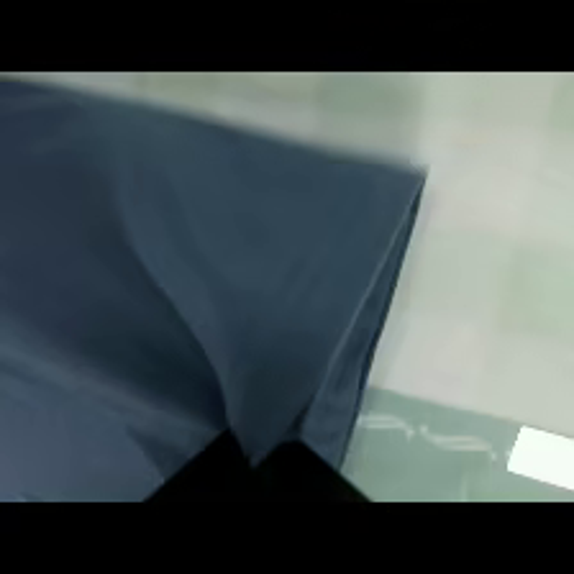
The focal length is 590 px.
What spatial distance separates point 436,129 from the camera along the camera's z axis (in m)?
0.21

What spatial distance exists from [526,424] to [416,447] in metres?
0.05

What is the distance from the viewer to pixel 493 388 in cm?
25.1

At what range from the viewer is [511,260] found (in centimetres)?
22.4

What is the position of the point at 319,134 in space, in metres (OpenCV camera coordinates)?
(0.027, -0.072, 0.229)

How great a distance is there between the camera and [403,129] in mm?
216

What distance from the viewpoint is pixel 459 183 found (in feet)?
0.72

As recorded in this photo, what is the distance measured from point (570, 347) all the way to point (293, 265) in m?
0.11

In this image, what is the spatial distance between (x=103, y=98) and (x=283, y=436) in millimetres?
167

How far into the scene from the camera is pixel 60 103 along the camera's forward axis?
253 millimetres

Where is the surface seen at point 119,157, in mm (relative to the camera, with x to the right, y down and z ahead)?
(-55, -69, 250)

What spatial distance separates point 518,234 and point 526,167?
0.081ft

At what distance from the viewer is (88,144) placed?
0.25 metres

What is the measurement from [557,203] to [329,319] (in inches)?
3.71

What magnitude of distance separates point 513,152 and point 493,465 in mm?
142

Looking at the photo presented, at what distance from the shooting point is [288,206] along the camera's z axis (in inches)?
9.45

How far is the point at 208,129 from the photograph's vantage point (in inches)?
9.54

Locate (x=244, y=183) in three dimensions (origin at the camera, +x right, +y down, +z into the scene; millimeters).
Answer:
(-2, -56, 242)
